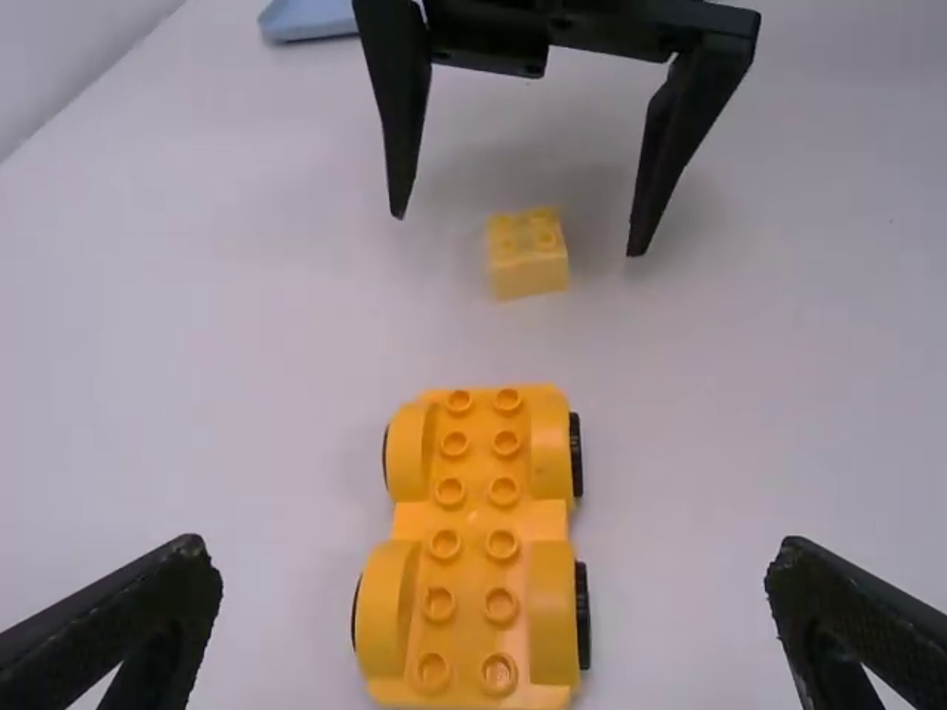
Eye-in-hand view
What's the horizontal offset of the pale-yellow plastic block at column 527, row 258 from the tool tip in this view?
1.6 cm to the right
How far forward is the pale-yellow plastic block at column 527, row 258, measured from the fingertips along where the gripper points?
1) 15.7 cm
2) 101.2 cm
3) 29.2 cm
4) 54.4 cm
1
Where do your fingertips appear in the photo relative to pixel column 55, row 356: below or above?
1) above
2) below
2
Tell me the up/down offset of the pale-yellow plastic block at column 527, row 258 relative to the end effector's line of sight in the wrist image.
0.7 cm up
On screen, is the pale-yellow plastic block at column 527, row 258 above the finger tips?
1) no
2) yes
2
